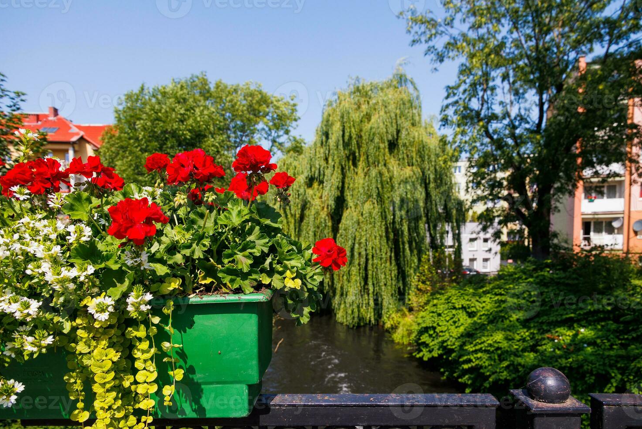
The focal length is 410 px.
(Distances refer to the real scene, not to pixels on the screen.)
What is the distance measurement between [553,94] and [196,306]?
10.2 metres

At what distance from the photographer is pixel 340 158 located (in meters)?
10.1

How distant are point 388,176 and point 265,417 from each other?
29.2ft

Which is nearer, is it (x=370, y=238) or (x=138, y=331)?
(x=138, y=331)

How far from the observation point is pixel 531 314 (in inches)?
269

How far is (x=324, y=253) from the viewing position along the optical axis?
51.3 inches

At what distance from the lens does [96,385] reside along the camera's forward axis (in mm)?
1033

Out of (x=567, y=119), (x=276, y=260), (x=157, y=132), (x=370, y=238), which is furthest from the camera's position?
(x=157, y=132)

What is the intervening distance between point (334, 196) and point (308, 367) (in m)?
4.05

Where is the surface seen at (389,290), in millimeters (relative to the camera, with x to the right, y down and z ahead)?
(1692, 1877, 10104)

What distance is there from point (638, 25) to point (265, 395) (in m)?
9.93

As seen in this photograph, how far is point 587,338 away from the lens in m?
5.75

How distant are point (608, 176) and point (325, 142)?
642 cm

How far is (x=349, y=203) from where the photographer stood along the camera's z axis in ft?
33.1

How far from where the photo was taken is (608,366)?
523cm

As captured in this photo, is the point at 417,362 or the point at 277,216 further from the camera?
the point at 417,362

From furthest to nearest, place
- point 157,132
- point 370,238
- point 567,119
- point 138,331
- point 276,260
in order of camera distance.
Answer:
point 157,132, point 370,238, point 567,119, point 276,260, point 138,331

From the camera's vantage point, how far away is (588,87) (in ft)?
25.8

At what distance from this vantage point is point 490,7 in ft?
30.1

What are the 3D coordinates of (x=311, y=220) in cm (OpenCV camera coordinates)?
(-24, 16, 1030)

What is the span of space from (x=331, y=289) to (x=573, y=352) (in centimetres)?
597

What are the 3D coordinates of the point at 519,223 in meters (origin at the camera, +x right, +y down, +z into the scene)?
(4.85, 0.22, 9.94)

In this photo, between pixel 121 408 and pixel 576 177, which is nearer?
pixel 121 408
